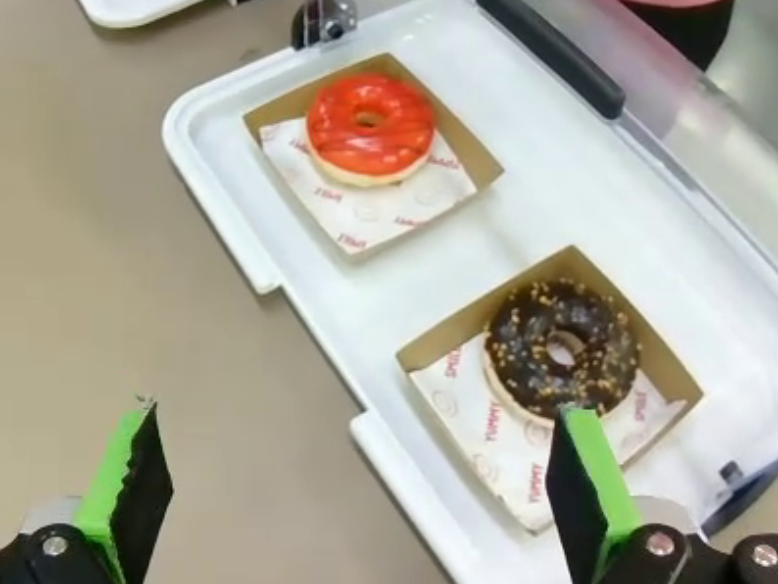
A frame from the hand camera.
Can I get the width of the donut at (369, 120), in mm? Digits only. 88
